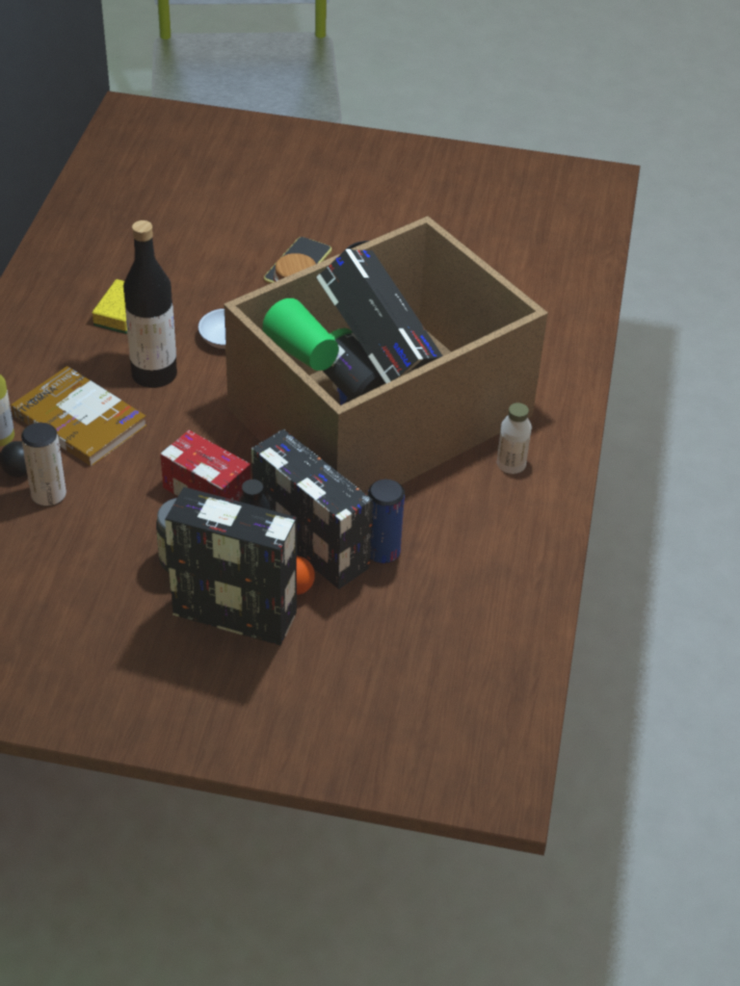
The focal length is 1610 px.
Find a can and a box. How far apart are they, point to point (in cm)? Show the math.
Can: at (386, 520), depth ≈ 233.4 cm
Box: at (378, 314), depth ≈ 241.1 cm
Difference in the image plane ≈ 30.8 cm
Depth difference = 241.1 - 233.4 = 7.7 cm
Straight-line distance = √(difference in the image plane² + depth difference²) = √(30.8² + 7.7²) = 31.7 cm
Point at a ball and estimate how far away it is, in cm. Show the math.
Location: (13, 459)
Edges: (9, 443), (15, 477)
Span in the image = √((15 - 9)² + (477 - 443)²) = 35 px
Physical span ≈ 5.3 cm
Distance = focal length × physical span / span in the image = 1610 × 5.3 / 35 = 243.8 cm
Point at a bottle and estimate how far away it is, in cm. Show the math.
Location: (515, 440)
Edges: (501, 436), (529, 440)
Span in the image = √((529 - 501)² + (440 - 436)²) = 28 px
Physical span ≈ 4.5 cm
Distance = focal length × physical span / span in the image = 1610 × 4.5 / 28 = 258.8 cm
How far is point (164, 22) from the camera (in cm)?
389.5
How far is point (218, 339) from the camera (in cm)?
274.2
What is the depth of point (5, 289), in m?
2.821
